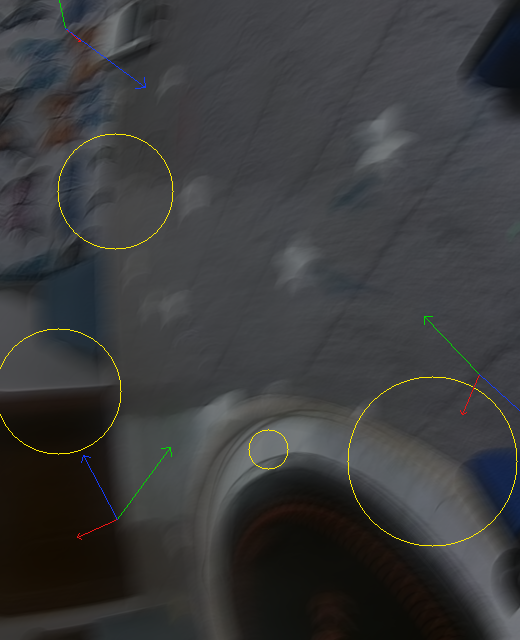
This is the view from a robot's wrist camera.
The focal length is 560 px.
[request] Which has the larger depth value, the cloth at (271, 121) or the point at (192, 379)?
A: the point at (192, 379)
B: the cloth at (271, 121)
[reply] A
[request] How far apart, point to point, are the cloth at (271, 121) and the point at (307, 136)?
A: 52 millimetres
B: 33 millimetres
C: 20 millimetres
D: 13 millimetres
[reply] B
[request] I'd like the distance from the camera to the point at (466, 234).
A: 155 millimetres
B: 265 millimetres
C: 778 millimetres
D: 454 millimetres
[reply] A
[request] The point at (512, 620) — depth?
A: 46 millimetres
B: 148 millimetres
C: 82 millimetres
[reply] B
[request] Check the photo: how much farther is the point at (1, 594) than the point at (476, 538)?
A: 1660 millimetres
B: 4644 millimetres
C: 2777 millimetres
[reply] A
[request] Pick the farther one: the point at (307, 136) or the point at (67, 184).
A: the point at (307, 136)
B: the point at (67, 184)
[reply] B
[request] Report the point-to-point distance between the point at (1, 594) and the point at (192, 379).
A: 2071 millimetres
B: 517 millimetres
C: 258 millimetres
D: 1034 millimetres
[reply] A
